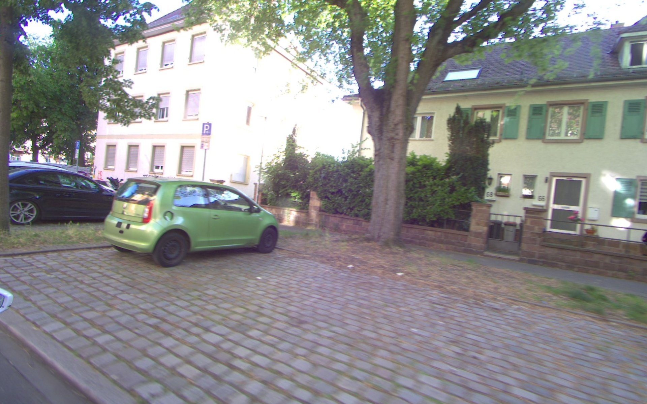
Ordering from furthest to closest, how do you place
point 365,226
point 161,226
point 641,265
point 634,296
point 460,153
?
point 365,226
point 460,153
point 641,265
point 634,296
point 161,226

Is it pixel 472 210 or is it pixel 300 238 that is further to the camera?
pixel 472 210

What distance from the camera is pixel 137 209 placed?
17.9 ft

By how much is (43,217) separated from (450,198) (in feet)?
38.2

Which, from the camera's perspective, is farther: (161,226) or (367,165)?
(367,165)

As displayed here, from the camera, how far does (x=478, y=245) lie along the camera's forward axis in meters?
10.7

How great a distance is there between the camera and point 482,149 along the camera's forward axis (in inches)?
418

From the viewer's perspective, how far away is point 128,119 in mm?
7777

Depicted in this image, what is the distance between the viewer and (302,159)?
14907 millimetres

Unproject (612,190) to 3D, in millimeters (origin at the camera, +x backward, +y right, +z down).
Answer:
(-12107, 10452, -709)

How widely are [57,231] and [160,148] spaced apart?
13.8 metres

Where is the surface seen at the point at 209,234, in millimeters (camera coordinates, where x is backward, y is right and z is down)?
(-6176, -2151, 424)

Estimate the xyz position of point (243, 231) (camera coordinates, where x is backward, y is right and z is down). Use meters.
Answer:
(-6.90, -1.69, 0.42)

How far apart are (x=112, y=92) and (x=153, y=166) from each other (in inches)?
546

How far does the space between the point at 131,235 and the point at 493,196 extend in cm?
1353

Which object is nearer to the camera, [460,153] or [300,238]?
[300,238]

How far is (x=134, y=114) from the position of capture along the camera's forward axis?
7629 millimetres

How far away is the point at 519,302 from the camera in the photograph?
5589mm

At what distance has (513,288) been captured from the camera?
6142 millimetres

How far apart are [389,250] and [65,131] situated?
82.3 ft

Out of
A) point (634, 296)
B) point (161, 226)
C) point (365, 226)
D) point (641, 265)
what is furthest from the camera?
point (365, 226)

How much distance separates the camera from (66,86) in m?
23.3

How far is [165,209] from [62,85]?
2512 cm
